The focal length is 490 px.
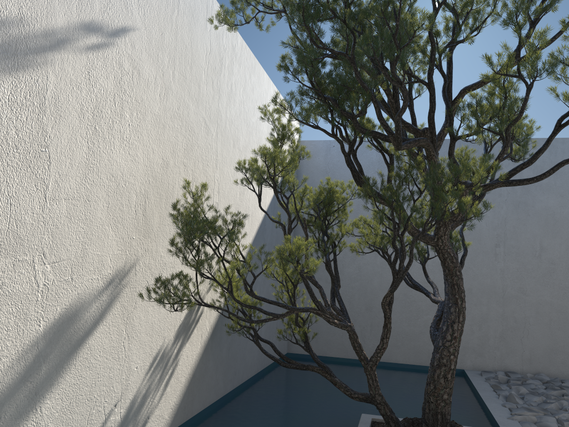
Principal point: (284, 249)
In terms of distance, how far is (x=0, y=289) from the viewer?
1.77m

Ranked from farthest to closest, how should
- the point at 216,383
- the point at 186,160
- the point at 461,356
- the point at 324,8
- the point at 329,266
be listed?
the point at 461,356 → the point at 216,383 → the point at 329,266 → the point at 186,160 → the point at 324,8

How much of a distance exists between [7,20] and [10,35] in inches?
1.9

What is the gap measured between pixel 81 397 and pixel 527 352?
507 centimetres

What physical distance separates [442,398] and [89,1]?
284 cm

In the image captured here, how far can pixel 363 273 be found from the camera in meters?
6.14

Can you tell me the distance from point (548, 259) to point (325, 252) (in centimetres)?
339

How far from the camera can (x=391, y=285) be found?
2864mm

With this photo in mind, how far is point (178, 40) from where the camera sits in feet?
9.91

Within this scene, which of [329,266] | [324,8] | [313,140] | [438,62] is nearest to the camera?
[324,8]

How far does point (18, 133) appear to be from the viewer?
1819 mm

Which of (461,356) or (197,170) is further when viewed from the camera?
(461,356)

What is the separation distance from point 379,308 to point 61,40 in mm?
4823

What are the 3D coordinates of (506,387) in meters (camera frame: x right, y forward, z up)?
(2.20, 4.87, -1.37)

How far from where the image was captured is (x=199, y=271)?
7.97 ft

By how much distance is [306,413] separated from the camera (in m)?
3.86

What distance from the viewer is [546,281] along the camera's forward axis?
18.5 ft

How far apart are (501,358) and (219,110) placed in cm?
429

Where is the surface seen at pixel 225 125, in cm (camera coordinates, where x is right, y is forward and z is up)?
(-46, 386, 97)

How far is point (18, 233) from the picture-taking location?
6.05ft

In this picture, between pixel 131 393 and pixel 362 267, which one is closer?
pixel 131 393

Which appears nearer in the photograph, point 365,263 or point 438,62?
point 438,62

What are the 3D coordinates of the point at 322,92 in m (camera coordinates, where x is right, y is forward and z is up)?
(0.20, 2.63, 0.84)
